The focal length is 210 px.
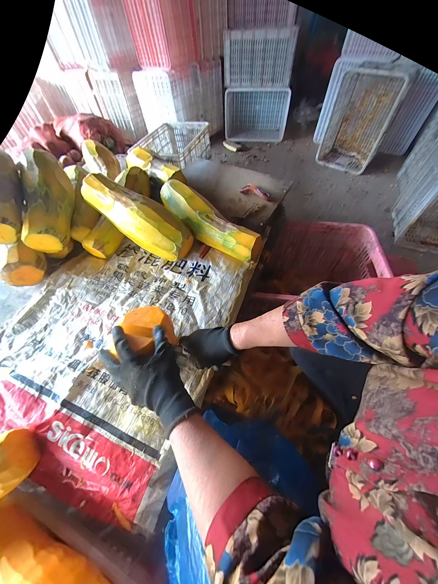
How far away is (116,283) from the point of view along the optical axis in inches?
23.44

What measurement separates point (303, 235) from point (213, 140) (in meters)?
2.011

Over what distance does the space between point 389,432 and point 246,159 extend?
7.958 ft

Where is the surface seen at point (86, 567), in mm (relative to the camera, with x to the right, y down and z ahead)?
(-196, 409, 308)

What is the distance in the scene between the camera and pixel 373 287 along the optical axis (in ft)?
0.819

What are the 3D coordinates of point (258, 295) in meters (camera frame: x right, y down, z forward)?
(0.112, 0.010, 0.597)

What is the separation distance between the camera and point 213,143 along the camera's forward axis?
2.189 metres

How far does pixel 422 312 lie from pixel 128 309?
55.2cm

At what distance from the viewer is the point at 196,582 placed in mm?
234

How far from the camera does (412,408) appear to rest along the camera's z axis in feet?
0.633

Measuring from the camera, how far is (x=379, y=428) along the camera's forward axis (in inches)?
7.80

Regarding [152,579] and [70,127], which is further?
[70,127]

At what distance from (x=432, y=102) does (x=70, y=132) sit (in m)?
2.645

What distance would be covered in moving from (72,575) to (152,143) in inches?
79.97

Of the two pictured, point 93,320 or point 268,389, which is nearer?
point 93,320

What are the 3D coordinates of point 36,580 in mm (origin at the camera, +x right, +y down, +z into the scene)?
(-245, 388, 280)

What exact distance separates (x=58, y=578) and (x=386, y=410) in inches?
18.95

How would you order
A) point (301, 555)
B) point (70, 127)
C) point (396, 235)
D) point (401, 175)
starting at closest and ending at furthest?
point (301, 555)
point (396, 235)
point (401, 175)
point (70, 127)

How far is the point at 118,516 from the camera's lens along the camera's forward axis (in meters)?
0.364

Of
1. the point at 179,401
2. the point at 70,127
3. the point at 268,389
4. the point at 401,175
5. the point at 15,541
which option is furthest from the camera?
the point at 70,127

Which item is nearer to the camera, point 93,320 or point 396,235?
point 93,320

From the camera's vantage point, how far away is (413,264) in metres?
1.119

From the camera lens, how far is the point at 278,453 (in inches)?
13.10
